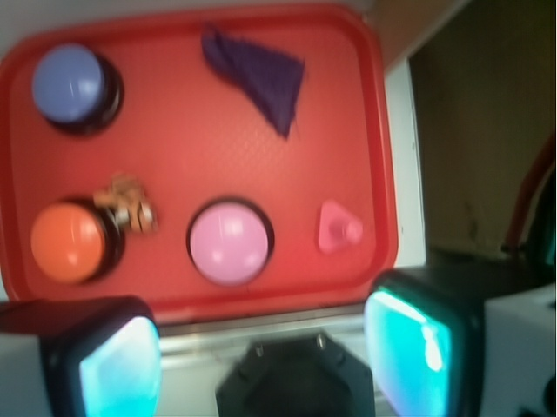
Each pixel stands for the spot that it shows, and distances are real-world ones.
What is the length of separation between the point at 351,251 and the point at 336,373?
116 mm

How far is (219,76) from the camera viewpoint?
282 millimetres

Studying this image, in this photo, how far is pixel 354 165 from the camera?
0.955 feet

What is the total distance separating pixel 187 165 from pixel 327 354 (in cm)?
22.3

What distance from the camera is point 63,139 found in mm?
270

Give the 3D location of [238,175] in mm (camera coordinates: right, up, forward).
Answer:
(-26, 37, 283)

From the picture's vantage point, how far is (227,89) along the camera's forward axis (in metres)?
0.282

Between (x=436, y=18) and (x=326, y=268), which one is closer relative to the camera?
(x=436, y=18)

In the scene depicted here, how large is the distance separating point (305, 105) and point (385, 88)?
8.9 centimetres

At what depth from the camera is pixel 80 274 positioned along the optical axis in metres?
0.251

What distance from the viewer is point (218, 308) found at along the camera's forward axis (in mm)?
277

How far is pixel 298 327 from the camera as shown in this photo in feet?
0.903

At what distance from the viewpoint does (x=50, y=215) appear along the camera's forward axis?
246 millimetres

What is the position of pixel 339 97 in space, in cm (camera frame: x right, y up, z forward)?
(7.7, 11.7, 28.9)

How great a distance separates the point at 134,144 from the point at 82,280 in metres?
0.137

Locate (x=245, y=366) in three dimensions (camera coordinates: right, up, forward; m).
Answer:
(-0.017, -0.143, 0.262)

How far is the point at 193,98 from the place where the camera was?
280 millimetres

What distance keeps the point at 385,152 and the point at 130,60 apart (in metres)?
0.270

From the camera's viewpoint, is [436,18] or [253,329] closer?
[436,18]

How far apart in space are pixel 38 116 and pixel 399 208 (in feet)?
1.242

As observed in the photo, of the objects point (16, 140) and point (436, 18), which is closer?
point (436, 18)
